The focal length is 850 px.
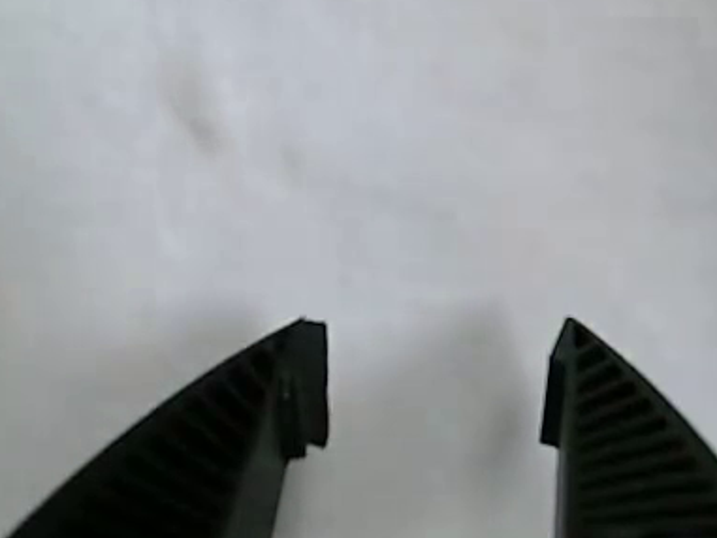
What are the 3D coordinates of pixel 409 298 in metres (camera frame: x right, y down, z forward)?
(0.008, 0.005, 0.140)

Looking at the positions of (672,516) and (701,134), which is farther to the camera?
(701,134)

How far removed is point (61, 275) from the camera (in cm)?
15.3

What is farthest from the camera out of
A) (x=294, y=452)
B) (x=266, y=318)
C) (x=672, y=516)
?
(x=266, y=318)

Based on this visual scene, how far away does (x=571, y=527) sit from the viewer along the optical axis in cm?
8.9

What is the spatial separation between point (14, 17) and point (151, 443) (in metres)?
0.095

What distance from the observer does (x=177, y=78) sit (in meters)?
0.151

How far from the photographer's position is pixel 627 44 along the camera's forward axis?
13.6 cm

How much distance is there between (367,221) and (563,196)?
3.2 cm

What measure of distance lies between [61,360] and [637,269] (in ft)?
0.325

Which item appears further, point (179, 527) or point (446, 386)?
point (446, 386)

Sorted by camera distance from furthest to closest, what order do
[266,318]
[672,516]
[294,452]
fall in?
1. [266,318]
2. [294,452]
3. [672,516]

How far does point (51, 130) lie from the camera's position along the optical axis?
0.509 feet

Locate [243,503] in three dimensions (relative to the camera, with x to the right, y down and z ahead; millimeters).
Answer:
(-13, 27, 100)

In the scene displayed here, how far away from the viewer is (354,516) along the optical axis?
5.48 inches

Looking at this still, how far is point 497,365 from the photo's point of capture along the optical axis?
5.36 inches

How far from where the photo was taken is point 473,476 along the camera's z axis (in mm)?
136

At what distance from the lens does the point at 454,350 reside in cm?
13.8

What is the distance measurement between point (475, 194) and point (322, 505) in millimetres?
56

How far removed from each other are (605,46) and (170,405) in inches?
3.45

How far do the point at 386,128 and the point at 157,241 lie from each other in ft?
0.147

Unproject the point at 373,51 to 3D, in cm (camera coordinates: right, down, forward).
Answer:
(0.3, -3.7, 14.4)

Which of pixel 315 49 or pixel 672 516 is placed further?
pixel 315 49
